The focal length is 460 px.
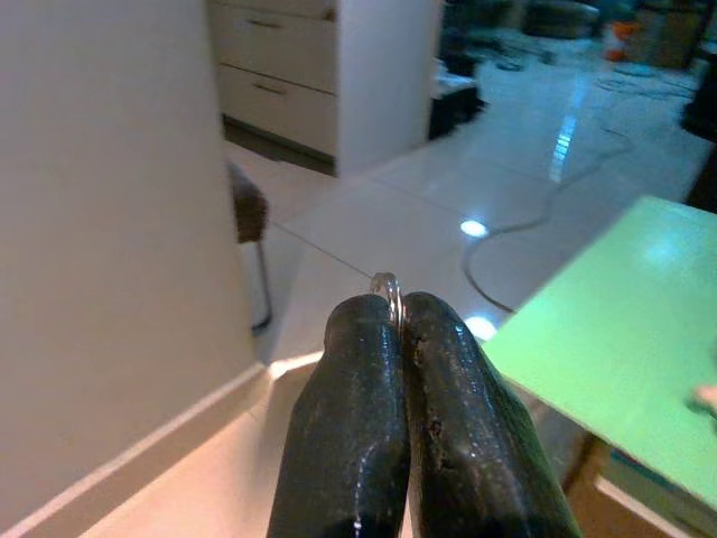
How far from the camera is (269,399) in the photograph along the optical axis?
3.223ft

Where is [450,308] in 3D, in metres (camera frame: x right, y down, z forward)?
(0.017, 0.008, 0.084)

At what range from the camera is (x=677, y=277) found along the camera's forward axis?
0.463m

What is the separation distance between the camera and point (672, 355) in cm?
36.3

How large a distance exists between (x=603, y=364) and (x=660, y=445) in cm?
7.1

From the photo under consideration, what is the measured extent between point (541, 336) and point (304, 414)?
0.355 metres

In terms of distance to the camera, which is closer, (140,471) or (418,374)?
(418,374)

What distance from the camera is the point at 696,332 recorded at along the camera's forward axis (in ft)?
1.279

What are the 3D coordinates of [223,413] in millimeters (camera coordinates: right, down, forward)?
(-267, 287, 892)

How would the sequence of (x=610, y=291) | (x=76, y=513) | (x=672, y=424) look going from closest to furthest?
(x=672, y=424), (x=610, y=291), (x=76, y=513)

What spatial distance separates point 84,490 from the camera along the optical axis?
0.726m

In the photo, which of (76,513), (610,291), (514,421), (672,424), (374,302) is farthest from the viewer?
(76,513)

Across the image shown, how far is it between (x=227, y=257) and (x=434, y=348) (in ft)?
2.397

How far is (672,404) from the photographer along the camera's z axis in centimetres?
32.1

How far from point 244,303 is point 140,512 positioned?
0.405 metres

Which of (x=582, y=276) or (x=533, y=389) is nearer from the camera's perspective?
(x=533, y=389)

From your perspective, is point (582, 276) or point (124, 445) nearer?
point (582, 276)

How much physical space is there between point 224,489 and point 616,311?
0.732m

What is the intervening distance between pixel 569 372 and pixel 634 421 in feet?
0.170

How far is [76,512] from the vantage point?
0.724 meters

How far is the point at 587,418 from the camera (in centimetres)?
30.7

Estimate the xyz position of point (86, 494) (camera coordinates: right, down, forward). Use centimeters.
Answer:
(-43.9, 36.6, 73.0)

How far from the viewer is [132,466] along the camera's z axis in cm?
77.5
